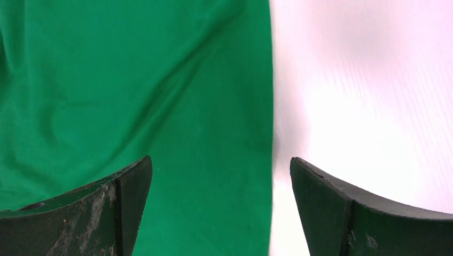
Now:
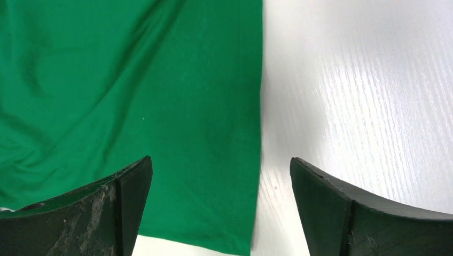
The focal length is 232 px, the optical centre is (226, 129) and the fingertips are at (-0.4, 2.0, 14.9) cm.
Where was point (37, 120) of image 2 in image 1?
[50, 168]
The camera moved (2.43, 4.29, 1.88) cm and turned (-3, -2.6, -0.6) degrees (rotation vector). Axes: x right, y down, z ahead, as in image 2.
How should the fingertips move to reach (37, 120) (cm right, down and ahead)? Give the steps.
Match in image 1: (50, 168)
Lens distortion: small
Corrected for the turn = (50, 168) rotated by (3, 2.6, 0.6) degrees = (67, 153)
Parallax in y = 153 - 120 = 33 px
Pixels from centre = 153 - 129 = 24 px
Depth = (focal length × move down - pixels from centre × move ahead) / parallax = (232 × 4.29 - 24 × 1.88) / 33 = (995.28 - 45.12) / 33 = 950.16 / 33 = 28.8 cm
Right of the camera ≈ -23.9 cm
Down from the camera ≈ -1.2 cm
Offset = (right, down, depth) - fingertips = (-23.9, -1.2, 28.8) - (-0.4, 2.0, 14.9) = (-23.5, -3.2, 13.9) cm
Between the fingers? no
